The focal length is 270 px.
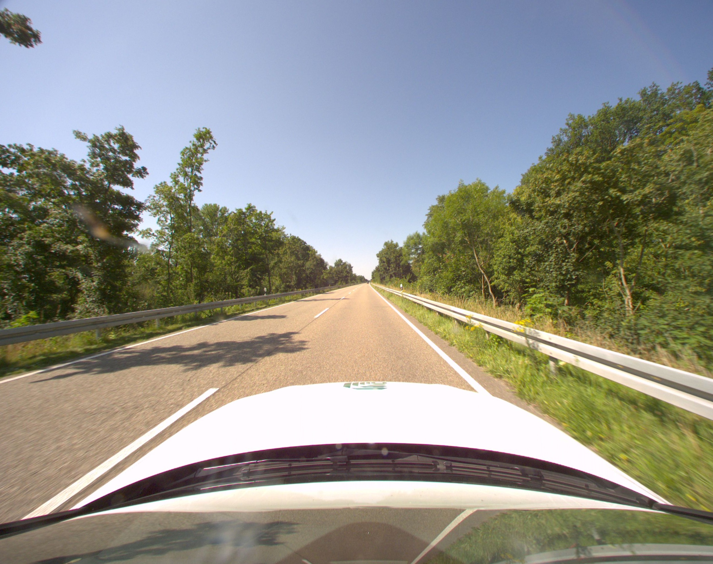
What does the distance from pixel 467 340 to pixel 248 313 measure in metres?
11.8

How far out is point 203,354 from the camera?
5.94 m

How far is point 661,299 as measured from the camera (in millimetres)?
6116

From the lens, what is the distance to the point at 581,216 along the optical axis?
8.93 m

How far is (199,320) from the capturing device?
1107 centimetres

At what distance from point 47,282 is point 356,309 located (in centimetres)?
1440

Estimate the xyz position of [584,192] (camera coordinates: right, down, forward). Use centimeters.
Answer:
(632, -245, 757)

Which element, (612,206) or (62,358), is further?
(612,206)

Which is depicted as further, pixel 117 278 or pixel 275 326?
pixel 117 278

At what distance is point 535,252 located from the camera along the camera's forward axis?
9.29m

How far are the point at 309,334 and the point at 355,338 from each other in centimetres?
150

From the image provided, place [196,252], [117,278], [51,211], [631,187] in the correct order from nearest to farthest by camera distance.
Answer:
[631,187]
[51,211]
[117,278]
[196,252]

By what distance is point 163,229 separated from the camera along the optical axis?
59.7 ft

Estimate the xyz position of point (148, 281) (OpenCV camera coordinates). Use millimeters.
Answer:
(-15407, 84, 19314)

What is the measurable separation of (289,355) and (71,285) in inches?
653

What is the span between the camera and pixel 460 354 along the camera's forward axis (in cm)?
556

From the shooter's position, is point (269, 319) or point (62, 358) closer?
point (62, 358)

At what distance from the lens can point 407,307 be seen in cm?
1330

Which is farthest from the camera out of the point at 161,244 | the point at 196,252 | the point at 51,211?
the point at 196,252

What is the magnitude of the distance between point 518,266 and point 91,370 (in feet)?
45.1

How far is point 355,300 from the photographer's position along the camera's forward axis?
2303cm

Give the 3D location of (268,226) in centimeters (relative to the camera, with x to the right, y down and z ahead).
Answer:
(-1321, -760, 3811)

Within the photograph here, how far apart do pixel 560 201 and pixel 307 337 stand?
8.68 metres
